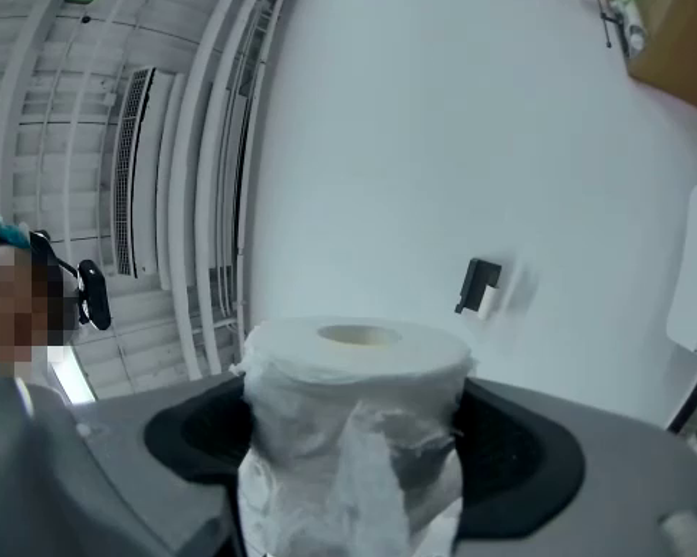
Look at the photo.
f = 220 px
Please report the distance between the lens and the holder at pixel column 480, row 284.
~695 millimeters
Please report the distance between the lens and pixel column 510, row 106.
~516 millimeters
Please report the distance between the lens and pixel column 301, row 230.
~1242 millimeters
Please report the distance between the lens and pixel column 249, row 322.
~1851 millimeters
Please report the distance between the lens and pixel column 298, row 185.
~1211 millimeters
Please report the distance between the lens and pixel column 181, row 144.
~1045 millimeters
